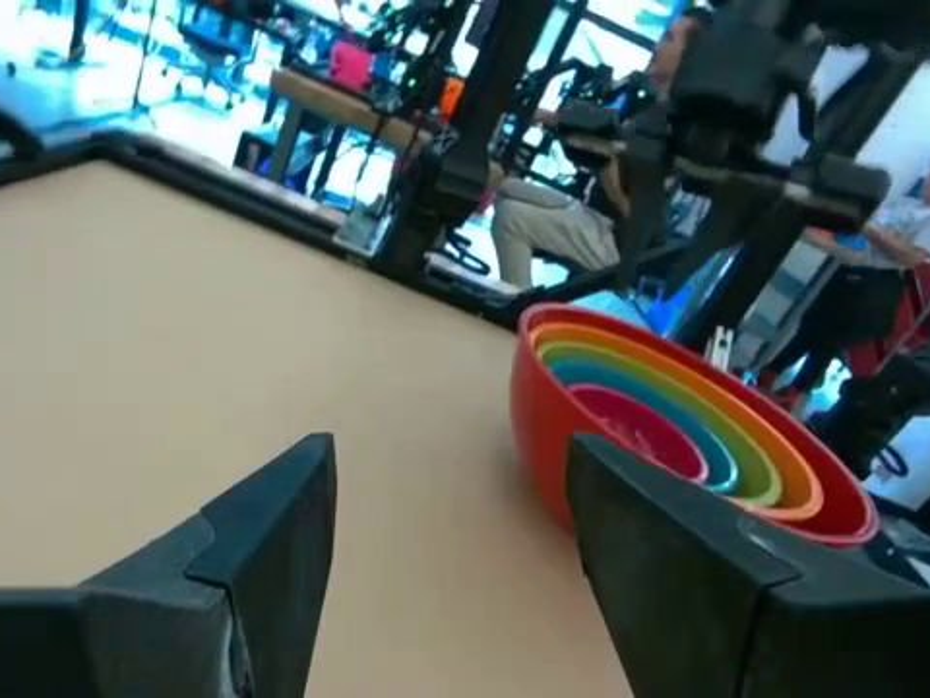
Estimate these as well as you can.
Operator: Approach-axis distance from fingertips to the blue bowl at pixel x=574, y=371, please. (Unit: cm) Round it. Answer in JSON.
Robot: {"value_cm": 37}
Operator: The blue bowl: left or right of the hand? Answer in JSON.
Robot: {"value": "right"}
